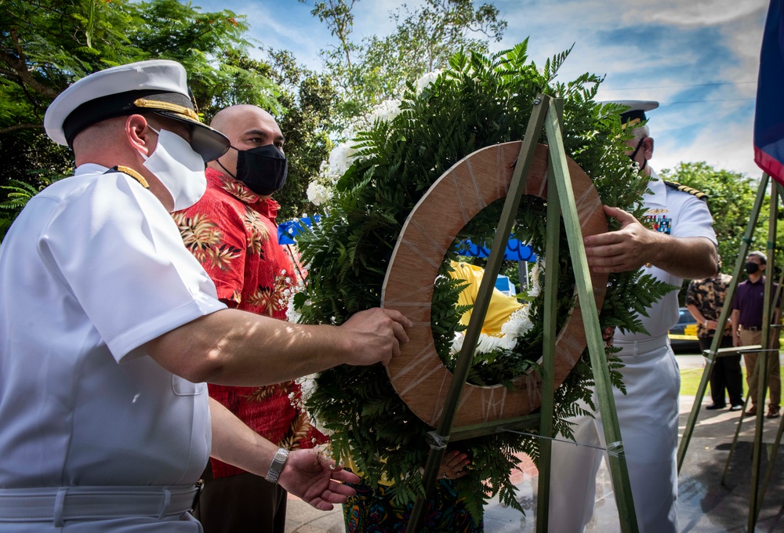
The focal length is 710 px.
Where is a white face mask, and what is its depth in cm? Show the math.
Position in the image: (177, 168)
Edges: (151, 127), (194, 203)
Apparent size = √((194 − 151)² + (203 − 127)²) = 87 px
Physical size ≈ 13.9 cm
Distance from the camera = focal length × physical size / apparent size = 710 × 13.9 / 87 = 113.4 cm
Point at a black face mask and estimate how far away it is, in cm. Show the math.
Position in the image: (261, 168)
Edges: (219, 161), (287, 175)
Apparent size = √((287 − 219)² + (175 − 161)²) = 69 px
Physical size ≈ 16.5 cm
Distance from the camera = focal length × physical size / apparent size = 710 × 16.5 / 69 = 169.8 cm
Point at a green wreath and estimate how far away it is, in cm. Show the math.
Position in the image: (375, 232)
Edges: (395, 494), (524, 44)
Apparent size = √((524 − 395)² + (494 − 44)²) = 468 px
Physical size ≈ 78.4 cm
Distance from the camera = focal length × physical size / apparent size = 710 × 78.4 / 468 = 118.9 cm
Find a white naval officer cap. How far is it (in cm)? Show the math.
Position in the image: (132, 100)
Edges: (55, 99), (229, 141)
Apparent size = √((229 − 55)² + (141 − 99)²) = 179 px
Physical size ≈ 27.7 cm
Distance from the camera = focal length × physical size / apparent size = 710 × 27.7 / 179 = 109.9 cm
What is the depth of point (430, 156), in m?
1.194
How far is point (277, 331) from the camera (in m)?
0.975
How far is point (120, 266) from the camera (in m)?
0.880
